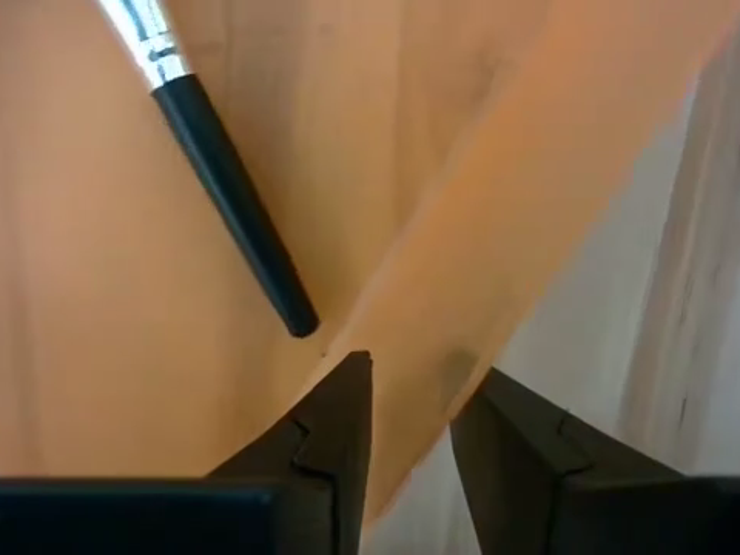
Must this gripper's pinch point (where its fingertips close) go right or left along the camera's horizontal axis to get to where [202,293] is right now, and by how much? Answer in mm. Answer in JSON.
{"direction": "left", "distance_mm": 57}

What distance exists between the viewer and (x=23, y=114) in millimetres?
124

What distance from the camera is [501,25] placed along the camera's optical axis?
0.130m

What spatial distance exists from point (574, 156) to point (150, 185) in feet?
0.382

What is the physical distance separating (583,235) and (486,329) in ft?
0.131

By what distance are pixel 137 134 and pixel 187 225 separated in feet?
0.085

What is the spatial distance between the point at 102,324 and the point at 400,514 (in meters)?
0.112

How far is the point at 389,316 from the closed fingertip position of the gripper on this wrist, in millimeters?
38

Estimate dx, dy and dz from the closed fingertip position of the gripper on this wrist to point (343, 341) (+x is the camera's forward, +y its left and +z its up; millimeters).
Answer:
(38, 17, 1)

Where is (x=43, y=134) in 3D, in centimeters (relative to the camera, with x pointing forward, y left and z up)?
(12.5, 8.3, 3.6)

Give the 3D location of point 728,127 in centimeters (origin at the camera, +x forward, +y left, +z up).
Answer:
(14.5, -10.4, 4.4)

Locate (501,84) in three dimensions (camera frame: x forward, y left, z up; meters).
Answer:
(0.133, -0.035, 0.051)

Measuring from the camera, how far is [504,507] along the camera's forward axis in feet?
0.246

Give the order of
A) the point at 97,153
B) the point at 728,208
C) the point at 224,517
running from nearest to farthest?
the point at 224,517, the point at 97,153, the point at 728,208

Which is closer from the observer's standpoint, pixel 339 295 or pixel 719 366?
pixel 339 295

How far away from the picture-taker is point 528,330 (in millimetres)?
154

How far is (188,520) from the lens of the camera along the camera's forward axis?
0.035 m

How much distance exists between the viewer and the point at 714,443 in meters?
0.177

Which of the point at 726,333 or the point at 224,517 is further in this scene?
the point at 726,333

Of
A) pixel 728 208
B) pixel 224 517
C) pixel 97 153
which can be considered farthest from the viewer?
pixel 728 208

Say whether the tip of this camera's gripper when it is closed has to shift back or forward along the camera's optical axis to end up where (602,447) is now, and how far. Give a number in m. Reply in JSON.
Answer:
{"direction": "back", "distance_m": 0.045}

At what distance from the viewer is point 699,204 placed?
0.494 feet

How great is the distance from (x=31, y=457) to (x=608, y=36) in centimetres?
20.6

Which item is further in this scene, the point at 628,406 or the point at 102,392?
the point at 628,406

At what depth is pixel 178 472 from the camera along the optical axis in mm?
156

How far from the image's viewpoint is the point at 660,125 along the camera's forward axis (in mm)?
142

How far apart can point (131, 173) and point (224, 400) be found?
0.070 m
